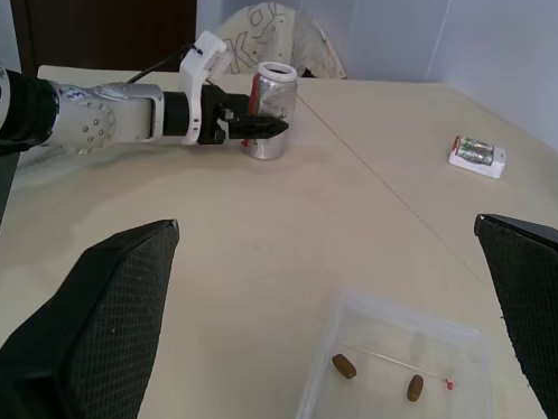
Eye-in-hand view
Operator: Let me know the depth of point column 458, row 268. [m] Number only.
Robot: 0.409
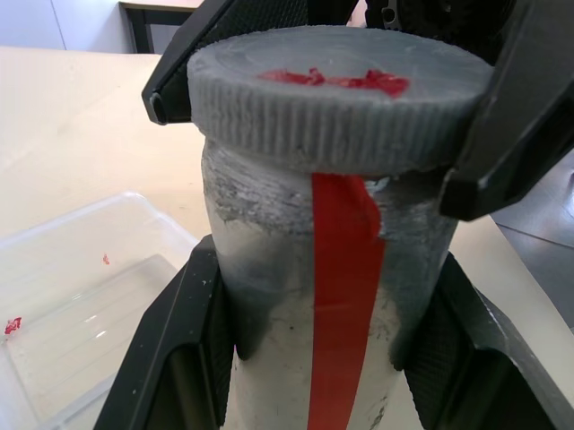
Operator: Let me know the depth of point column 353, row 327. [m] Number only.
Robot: 0.061
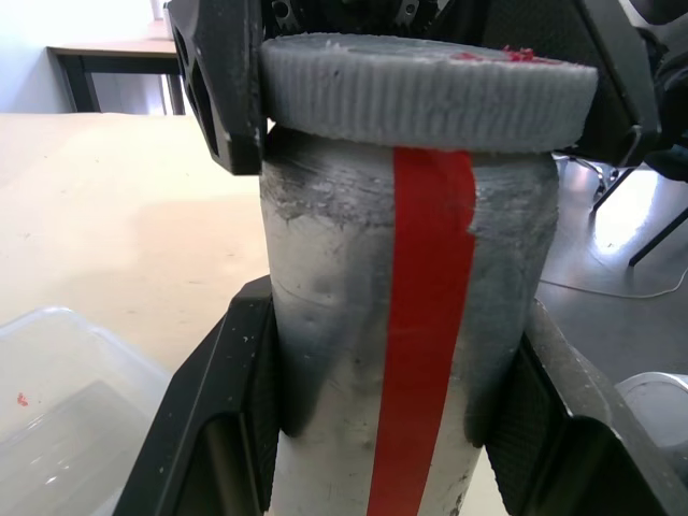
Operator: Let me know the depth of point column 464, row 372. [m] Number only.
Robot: 0.063
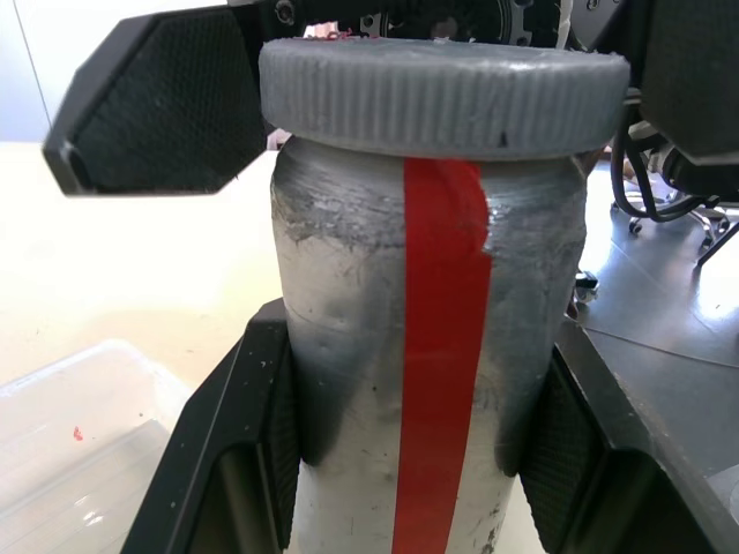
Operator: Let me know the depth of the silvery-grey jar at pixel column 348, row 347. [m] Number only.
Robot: 0.062
